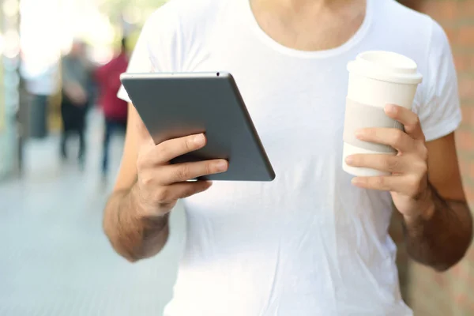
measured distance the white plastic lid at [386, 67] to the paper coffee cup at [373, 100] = 4.3 cm
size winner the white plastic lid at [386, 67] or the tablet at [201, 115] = the tablet
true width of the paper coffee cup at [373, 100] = 8.0 cm
